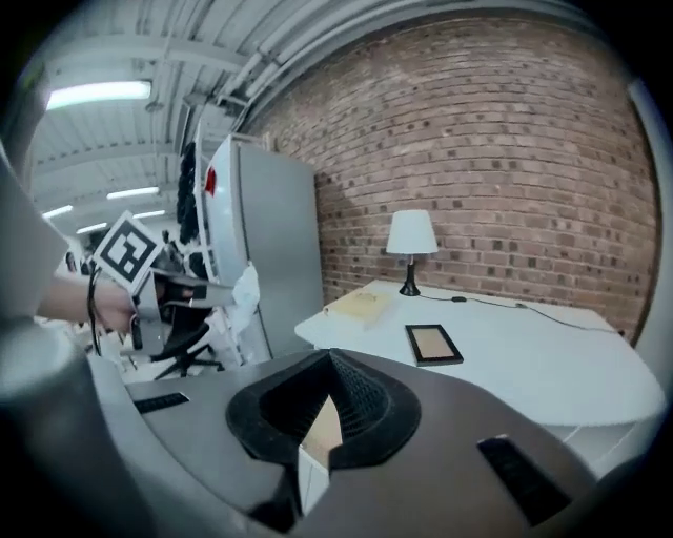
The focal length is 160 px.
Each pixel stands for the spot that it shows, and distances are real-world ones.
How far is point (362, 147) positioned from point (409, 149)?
27.7 centimetres

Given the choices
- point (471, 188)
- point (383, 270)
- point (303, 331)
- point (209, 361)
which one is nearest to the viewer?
point (303, 331)

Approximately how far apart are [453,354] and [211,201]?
4.052 ft

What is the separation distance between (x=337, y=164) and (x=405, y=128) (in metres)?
0.454

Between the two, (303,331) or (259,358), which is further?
(259,358)

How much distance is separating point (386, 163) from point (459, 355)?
2.899 feet

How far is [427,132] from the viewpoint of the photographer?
56.1 cm

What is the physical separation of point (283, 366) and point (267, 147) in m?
1.662

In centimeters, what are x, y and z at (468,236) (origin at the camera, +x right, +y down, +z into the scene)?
(61.3, -15.0, 58.6)

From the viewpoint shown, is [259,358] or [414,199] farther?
[259,358]

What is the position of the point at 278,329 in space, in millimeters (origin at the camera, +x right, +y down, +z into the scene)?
(-312, 340, 852)

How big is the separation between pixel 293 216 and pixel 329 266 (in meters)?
0.431

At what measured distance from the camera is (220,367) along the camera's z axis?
3.548 ft

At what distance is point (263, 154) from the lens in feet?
2.172

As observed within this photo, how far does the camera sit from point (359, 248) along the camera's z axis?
0.955 meters

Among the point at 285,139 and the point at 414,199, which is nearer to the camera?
the point at 414,199

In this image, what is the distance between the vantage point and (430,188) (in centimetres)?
63.8

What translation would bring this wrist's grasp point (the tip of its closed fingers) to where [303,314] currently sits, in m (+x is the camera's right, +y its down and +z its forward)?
(-0.186, 0.240, 0.903)

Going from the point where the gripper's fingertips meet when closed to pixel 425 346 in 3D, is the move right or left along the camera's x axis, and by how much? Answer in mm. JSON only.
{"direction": "right", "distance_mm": 236}

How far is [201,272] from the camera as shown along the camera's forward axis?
1003 mm

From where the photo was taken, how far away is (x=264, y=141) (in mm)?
1139

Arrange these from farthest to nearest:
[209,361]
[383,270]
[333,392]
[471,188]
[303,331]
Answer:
[209,361]
[383,270]
[471,188]
[303,331]
[333,392]

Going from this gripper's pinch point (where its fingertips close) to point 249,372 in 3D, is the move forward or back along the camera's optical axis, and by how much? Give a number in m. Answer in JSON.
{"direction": "back", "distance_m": 0.037}

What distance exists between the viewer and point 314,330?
0.476 meters

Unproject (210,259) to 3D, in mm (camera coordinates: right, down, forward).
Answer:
(-855, -77, 957)

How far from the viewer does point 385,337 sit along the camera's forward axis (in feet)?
1.361

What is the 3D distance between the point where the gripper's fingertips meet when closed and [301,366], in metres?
0.028
